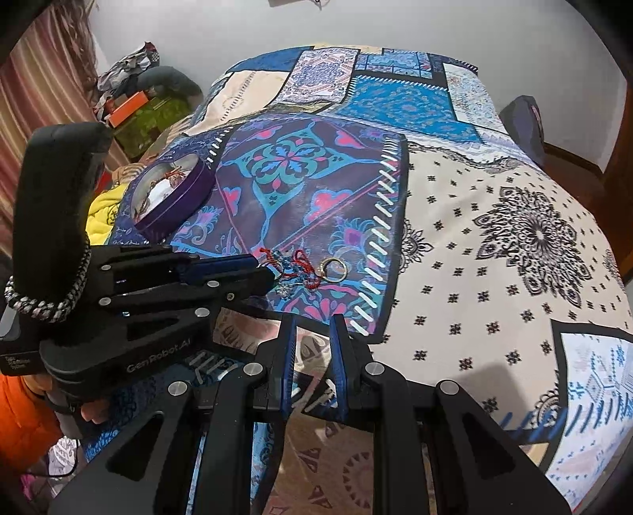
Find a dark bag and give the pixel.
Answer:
[522,119]

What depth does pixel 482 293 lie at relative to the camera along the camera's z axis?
4.03 inches

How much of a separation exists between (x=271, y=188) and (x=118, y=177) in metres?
1.021

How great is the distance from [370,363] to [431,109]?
0.488 m

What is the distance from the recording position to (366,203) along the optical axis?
17.9cm

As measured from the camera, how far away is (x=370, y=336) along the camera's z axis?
135 mm

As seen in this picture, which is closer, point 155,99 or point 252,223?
point 252,223

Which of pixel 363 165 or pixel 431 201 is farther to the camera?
pixel 363 165

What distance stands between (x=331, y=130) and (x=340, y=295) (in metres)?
0.180

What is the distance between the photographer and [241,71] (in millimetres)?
514

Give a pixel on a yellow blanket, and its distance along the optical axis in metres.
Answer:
(103, 206), 0.425 metres

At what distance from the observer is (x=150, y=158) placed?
881 mm

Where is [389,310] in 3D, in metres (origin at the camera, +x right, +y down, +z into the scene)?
(0.049, 0.029, 0.141)

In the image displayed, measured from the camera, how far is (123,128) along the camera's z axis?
3.576ft

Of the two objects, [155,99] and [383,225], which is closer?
[383,225]

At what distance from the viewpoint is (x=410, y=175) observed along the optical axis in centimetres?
17.5

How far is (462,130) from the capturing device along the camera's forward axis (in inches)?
12.50

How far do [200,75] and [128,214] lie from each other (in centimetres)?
160.1

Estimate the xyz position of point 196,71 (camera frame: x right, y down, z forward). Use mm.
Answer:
(-762, -1294, 1152)
